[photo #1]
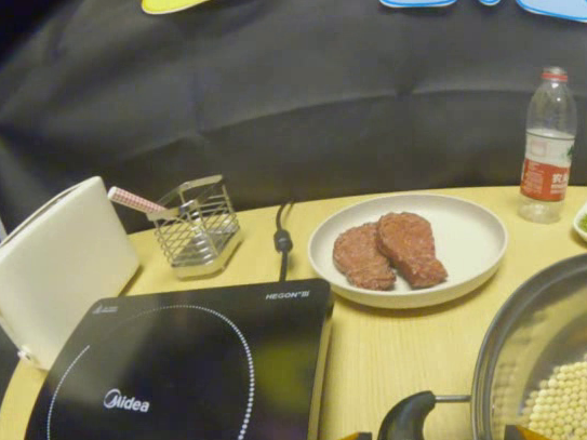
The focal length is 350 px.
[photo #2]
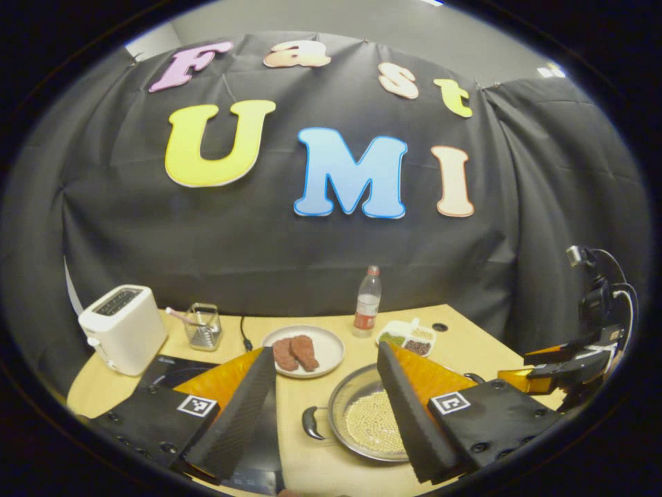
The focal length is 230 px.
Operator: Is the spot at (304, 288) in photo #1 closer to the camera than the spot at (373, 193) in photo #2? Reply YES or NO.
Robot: YES
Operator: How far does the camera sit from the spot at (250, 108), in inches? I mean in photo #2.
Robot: 21.3 inches
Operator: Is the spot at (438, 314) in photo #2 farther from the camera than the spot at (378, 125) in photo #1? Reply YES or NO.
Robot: YES
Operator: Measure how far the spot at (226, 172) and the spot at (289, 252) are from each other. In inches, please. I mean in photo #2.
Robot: 13.5 inches
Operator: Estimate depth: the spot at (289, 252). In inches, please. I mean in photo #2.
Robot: 26.3 inches
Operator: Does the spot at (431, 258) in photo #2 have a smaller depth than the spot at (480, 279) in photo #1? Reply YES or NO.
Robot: NO
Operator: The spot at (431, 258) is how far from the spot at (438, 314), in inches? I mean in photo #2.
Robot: 9.3 inches
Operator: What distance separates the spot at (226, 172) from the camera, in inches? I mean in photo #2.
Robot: 22.3 inches
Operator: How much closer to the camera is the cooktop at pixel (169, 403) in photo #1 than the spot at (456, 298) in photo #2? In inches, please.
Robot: 23.7 inches
